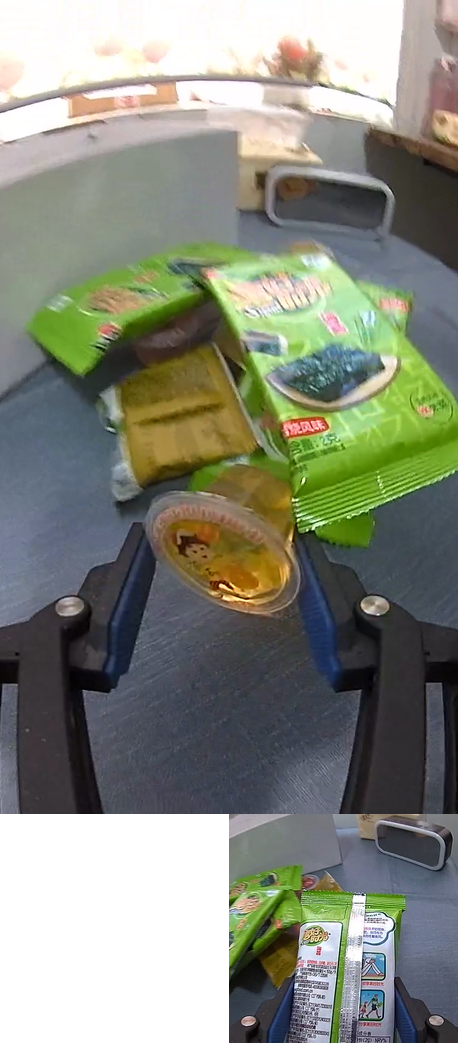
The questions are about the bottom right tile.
What's the distance to the green seaweed packet located at x=347, y=999 from the camera position?
a: 9.9 cm
b: 3.2 cm
c: 1.8 cm
d: 5.6 cm
Answer:
a: 9.9 cm
I'm checking: the surface at x=296, y=899 further than 9 cm from the camera?
a: Yes
b: No
Answer:
a: Yes
How much deeper does the surface at x=264, y=836 sit in the image than the surface at x=264, y=1026?
a: 20.9 cm
b: 45.9 cm
Answer:
a: 20.9 cm
Out of the surface at x=368, y=908 and the grey box located at x=266, y=843, which one is the farther away?
a: the grey box located at x=266, y=843
b: the surface at x=368, y=908
Answer:
a: the grey box located at x=266, y=843
